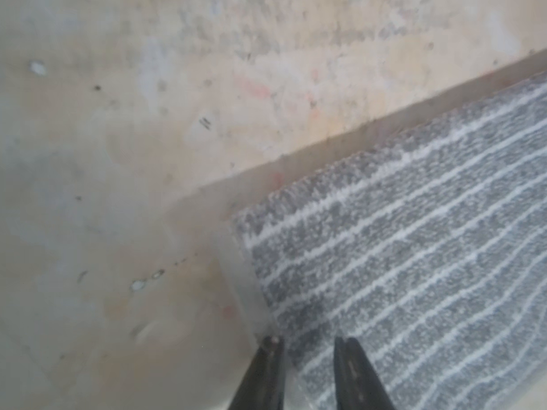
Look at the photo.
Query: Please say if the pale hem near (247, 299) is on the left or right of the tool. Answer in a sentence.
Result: The pale hem near (247, 299) is positioned to the gripper's left.
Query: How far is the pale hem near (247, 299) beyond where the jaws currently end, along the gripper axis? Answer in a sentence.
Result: The along-axis distance from the fingertips to the pale hem near (247, 299) works out to 0.4 in.
